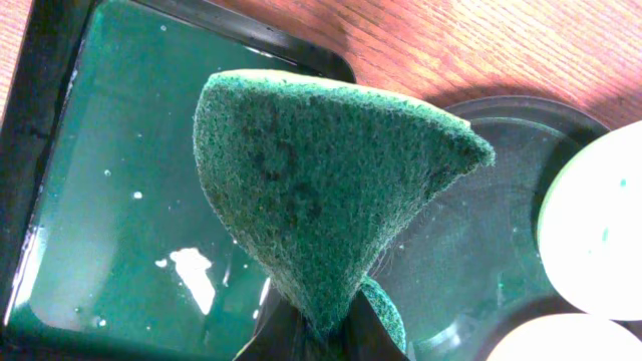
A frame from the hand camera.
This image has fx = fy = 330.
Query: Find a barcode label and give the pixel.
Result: I don't see a barcode label.
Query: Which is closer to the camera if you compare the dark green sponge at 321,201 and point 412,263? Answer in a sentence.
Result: Looking at the dark green sponge at 321,201 and point 412,263, the camera sits closer to the dark green sponge at 321,201.
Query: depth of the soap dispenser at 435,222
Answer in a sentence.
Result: I don't see any soap dispenser in this image.
